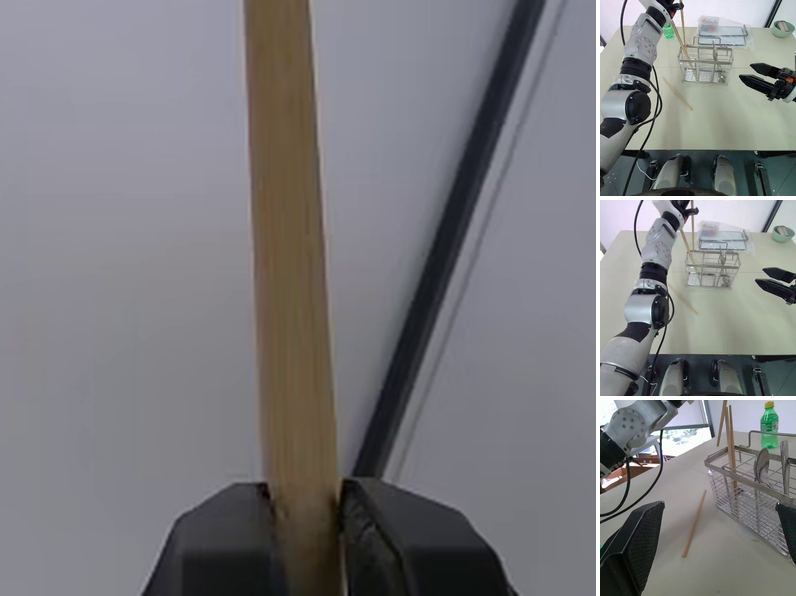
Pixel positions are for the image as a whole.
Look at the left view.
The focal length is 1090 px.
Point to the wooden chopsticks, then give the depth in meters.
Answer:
(285, 238), 0.110 meters

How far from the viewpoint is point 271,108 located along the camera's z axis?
0.114 m

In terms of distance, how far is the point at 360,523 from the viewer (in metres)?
0.090

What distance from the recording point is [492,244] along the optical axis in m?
0.779

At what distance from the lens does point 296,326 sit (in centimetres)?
10.6

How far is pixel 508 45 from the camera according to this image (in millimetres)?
753
